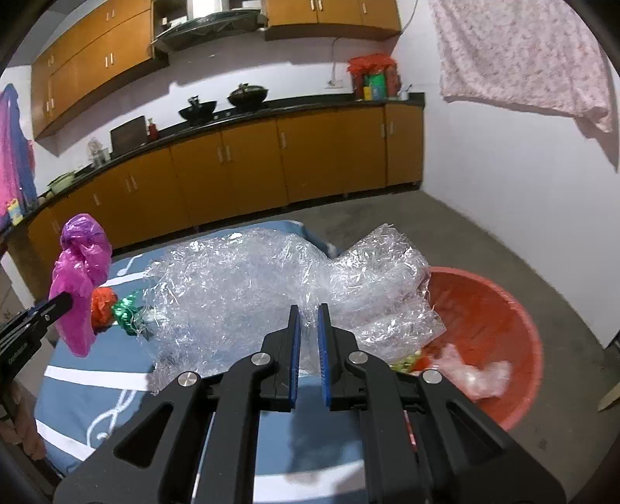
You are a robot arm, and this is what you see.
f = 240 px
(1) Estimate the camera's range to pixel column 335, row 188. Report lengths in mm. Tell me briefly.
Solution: The camera is separated from pixel column 335, row 188 by 1759 mm.
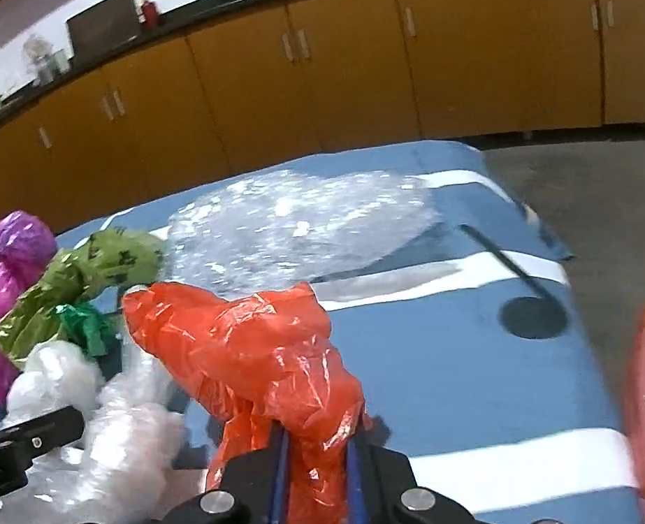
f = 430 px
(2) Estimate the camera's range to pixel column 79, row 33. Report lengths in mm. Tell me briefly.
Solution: The camera is separated from pixel column 79, row 33 by 1748 mm.
